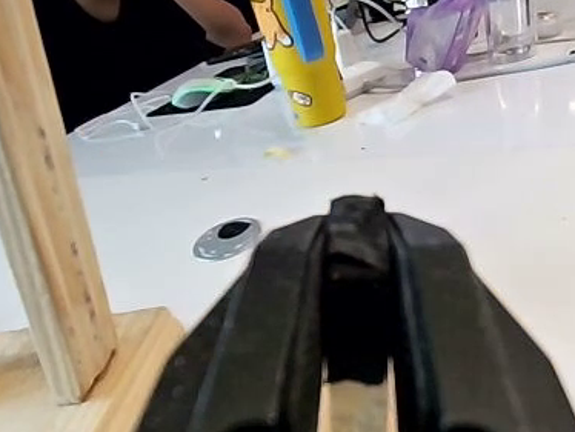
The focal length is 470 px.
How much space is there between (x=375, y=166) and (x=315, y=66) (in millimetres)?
182

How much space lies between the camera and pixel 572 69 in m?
0.492

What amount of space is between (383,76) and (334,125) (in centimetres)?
15.9

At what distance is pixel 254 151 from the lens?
559mm

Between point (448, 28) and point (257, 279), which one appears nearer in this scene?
point (257, 279)

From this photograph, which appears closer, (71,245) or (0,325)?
(71,245)

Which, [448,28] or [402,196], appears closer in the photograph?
[402,196]

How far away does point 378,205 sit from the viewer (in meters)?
0.087

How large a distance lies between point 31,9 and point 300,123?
16.17 inches

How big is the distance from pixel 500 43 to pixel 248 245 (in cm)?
44.2

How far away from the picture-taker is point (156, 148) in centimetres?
68.2

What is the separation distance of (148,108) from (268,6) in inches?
18.54

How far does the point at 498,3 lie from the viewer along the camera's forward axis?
0.552 metres

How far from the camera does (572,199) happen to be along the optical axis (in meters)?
0.298

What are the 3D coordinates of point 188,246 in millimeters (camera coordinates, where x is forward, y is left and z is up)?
(405, 82, -26)

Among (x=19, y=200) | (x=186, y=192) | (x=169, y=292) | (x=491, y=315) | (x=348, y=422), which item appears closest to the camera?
(x=491, y=315)

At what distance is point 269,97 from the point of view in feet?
2.492

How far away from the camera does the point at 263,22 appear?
0.542 m

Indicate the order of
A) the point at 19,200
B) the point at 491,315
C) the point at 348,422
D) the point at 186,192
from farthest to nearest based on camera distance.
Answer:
the point at 186,192 > the point at 19,200 > the point at 348,422 > the point at 491,315

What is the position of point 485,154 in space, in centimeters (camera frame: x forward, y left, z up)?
(38.9, -17.2, 5.4)

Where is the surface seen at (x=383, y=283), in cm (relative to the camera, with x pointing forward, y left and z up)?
(7.8, -1.6, -1.1)

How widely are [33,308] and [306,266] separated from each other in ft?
0.657

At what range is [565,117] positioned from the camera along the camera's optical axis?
0.401 metres
